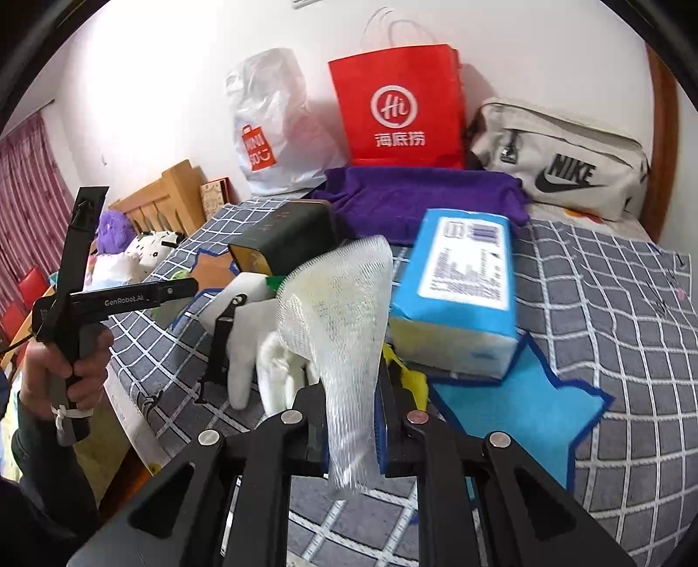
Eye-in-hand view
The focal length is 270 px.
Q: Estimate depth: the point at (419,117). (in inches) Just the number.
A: 15.3
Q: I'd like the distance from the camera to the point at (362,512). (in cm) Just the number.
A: 12.9
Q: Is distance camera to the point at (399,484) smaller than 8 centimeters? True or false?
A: False
